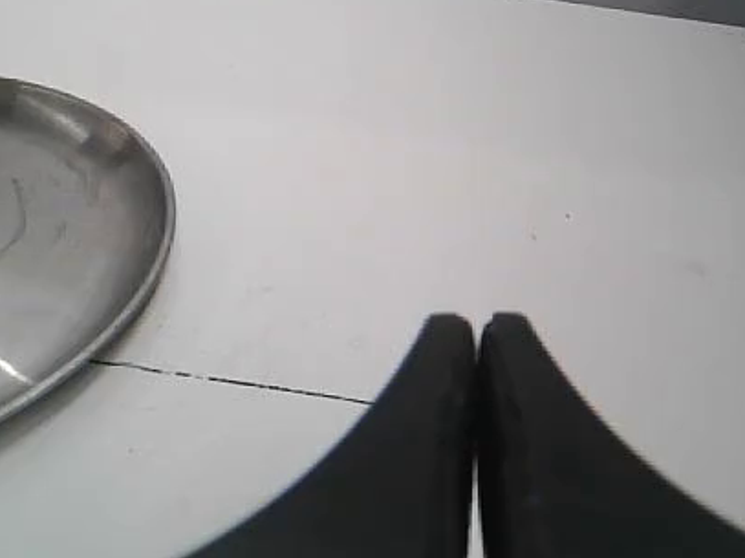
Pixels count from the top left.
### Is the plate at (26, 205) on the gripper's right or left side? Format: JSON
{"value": "left"}

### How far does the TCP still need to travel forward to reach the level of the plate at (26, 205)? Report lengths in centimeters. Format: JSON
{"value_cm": 28.0}

